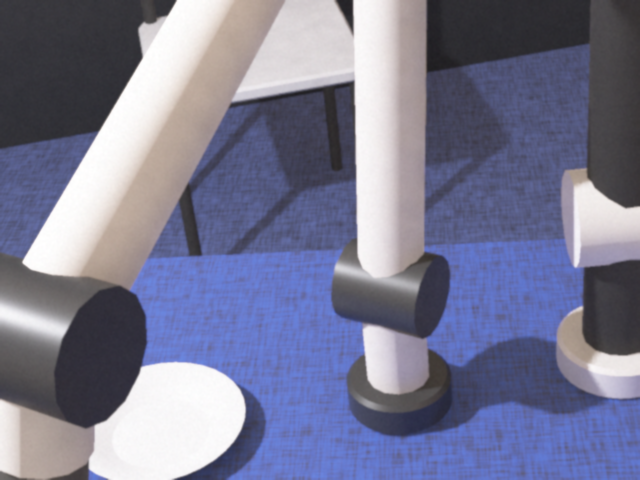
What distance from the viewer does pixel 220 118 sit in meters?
0.732

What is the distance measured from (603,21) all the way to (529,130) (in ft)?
7.062

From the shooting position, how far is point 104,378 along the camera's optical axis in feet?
2.116

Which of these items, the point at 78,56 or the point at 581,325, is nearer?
the point at 581,325

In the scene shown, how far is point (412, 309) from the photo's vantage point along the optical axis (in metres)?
1.067

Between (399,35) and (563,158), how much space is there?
2079 millimetres

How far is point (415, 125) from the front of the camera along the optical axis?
1021 millimetres

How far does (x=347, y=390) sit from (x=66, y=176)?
2.110m

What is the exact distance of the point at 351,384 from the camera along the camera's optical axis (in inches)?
45.90

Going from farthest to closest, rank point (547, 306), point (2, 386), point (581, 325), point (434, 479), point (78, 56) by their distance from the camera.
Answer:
point (78, 56) > point (547, 306) > point (581, 325) > point (434, 479) > point (2, 386)

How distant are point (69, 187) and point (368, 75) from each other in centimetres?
37.9

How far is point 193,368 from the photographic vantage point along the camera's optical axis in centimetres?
123.2

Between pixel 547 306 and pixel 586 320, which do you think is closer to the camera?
pixel 586 320

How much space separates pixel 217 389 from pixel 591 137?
431 mm

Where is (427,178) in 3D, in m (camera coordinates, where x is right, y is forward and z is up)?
(0.257, 2.977, 0.147)

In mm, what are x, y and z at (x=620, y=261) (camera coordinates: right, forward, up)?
(266, 1102, -19)

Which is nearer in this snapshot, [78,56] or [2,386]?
[2,386]

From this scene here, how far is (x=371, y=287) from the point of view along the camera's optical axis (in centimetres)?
108.3

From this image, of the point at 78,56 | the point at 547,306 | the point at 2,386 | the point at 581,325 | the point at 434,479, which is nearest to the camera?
the point at 2,386

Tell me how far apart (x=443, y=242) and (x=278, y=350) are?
1.513 meters

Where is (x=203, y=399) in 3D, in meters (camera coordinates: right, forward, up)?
(-0.113, 1.210, -0.155)

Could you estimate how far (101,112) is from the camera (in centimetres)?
330.8

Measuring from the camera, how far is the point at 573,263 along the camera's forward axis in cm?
112.0
